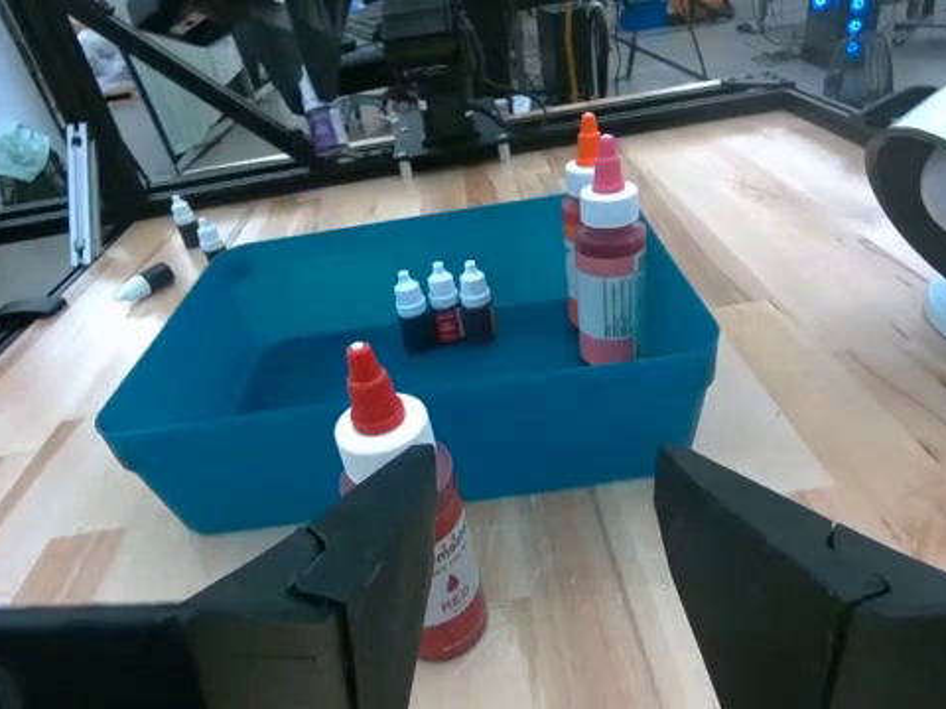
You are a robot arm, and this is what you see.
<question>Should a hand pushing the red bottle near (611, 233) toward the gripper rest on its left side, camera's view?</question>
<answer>no</answer>
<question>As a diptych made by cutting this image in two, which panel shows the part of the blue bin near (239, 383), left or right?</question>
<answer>left</answer>
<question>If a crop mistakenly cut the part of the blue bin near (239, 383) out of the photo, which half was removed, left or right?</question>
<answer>left</answer>
